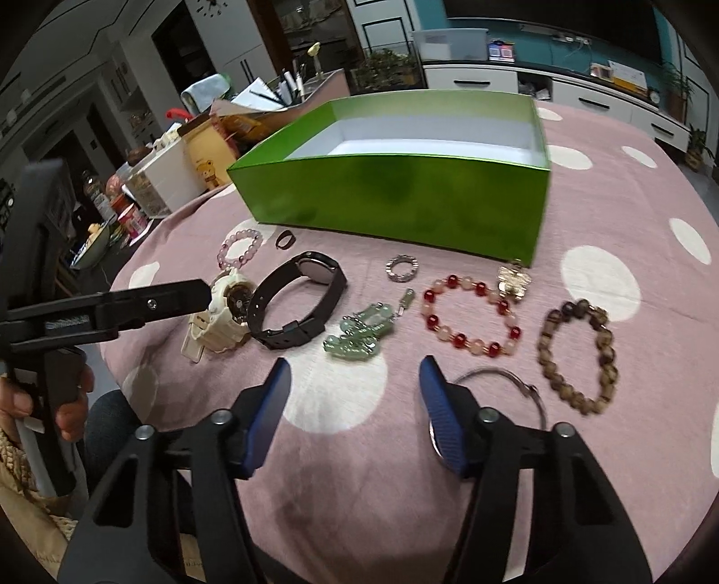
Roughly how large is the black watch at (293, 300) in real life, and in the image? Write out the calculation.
Real span ≈ 7.1 cm
Edges: (270, 348), (318, 252)
Span in the image = √((318 - 270)² + (348 - 252)²) = 107 px
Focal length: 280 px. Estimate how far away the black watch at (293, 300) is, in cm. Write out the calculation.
Distance from the camera = focal length × real span / span in the image = 280 × 7.1 / 107 = 18.6 cm
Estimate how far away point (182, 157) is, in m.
0.377
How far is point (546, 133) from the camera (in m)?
0.278
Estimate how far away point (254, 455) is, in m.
0.067
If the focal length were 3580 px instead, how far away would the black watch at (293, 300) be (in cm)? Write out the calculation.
Distance from the camera = focal length × real span / span in the image = 3580 × 7.1 / 107 = 237.6 cm
